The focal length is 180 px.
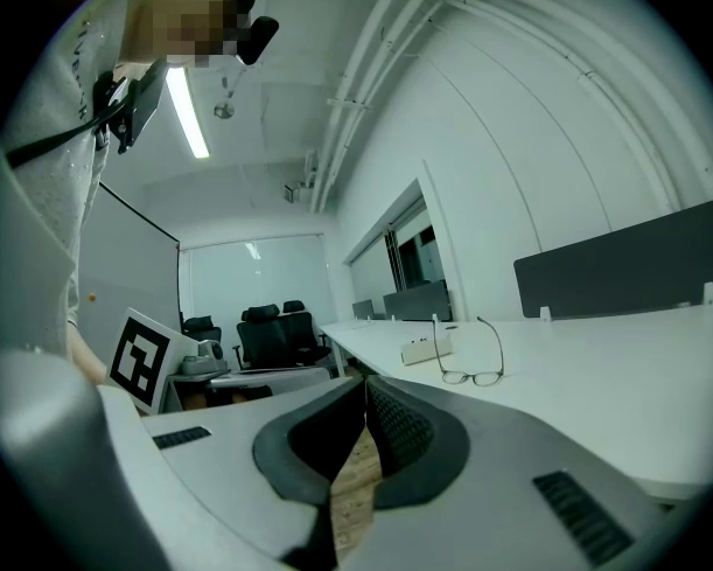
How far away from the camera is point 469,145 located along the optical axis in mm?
711

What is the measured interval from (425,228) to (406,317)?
78.3cm

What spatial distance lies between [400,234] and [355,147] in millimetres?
1473

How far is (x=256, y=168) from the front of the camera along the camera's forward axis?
2758 millimetres

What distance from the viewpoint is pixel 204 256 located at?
2425 millimetres

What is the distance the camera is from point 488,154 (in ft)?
2.083

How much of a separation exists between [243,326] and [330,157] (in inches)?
92.67

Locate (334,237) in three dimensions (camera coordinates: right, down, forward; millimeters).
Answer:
(-409, -876, 3164)

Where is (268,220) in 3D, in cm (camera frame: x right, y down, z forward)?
(-154.0, -114.5, 283.9)

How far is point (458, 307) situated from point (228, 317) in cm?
302.8

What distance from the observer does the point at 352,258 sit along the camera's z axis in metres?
2.935

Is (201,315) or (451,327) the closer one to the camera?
(451,327)

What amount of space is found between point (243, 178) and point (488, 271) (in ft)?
9.941

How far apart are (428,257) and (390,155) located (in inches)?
39.94

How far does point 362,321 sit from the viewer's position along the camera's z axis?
2181mm

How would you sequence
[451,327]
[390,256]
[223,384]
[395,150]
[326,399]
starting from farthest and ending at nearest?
[390,256]
[395,150]
[451,327]
[223,384]
[326,399]

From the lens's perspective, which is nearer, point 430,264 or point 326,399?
point 326,399

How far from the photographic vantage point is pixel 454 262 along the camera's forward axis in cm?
96.0

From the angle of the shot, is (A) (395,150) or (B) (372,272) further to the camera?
(B) (372,272)

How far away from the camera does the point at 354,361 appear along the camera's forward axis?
10.087 ft

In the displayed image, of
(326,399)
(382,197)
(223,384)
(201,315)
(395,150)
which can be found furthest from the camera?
(201,315)

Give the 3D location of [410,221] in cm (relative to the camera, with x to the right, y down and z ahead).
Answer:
(51.3, -62.1, 160.1)

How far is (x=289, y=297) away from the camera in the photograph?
9.103ft
